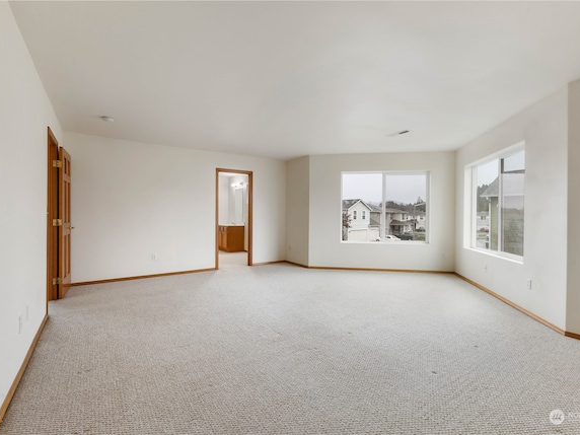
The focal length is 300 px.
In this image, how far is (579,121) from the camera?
8.93 ft

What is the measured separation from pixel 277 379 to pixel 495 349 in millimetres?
1919

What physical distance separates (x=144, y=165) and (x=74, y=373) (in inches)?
150

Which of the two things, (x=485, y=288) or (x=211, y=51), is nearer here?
(x=211, y=51)

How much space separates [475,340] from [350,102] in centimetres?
267

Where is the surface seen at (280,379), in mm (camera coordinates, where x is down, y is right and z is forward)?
(1127, -64, 2094)

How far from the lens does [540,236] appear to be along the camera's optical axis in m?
3.15

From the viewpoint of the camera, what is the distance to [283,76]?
8.85 feet

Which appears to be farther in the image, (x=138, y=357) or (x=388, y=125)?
(x=388, y=125)

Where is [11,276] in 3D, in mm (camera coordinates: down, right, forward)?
(382, -1807, 2020)

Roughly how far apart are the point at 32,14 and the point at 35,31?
0.22 meters

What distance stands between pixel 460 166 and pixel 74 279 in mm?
6652

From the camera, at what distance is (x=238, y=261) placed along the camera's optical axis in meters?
7.26

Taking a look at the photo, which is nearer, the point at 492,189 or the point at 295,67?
the point at 295,67

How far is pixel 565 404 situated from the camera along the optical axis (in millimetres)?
1797

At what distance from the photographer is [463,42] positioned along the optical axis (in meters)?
2.10

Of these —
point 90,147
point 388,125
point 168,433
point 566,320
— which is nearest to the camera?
point 168,433

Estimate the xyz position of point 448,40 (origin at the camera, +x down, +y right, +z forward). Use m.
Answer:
(-1.25, 1.12, 2.08)

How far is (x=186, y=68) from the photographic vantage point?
2.60 metres

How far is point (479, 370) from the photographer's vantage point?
2.18 m

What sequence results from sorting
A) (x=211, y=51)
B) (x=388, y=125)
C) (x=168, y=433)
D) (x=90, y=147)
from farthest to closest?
(x=90, y=147)
(x=388, y=125)
(x=211, y=51)
(x=168, y=433)

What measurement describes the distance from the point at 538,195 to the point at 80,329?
4966mm

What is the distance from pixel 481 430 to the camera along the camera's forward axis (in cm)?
158
